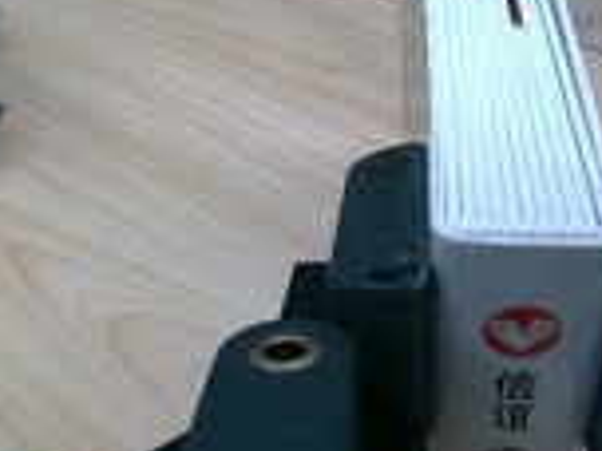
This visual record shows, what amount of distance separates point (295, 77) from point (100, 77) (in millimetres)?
73

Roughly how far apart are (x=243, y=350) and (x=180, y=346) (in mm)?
161

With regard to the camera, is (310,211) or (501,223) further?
(310,211)

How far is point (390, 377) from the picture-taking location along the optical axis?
0.08 m

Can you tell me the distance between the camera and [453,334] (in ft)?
0.26

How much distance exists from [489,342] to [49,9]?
339 millimetres

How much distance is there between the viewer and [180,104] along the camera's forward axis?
0.32 m

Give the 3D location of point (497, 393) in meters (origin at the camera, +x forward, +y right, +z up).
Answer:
(0.081, 0.019, -0.016)

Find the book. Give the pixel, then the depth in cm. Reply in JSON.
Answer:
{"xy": [516, 92], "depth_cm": 8.5}

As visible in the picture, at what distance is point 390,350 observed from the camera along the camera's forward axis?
77 mm

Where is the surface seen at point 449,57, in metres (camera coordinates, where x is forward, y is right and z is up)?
(0.090, 0.016, 0.018)

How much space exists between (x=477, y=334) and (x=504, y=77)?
2.8 cm

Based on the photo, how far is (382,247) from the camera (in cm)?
8.2

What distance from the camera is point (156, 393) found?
0.22 metres

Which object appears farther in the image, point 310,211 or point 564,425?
point 310,211

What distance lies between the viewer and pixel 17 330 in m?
0.24

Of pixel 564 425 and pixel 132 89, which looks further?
pixel 132 89

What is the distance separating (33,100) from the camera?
0.32 m
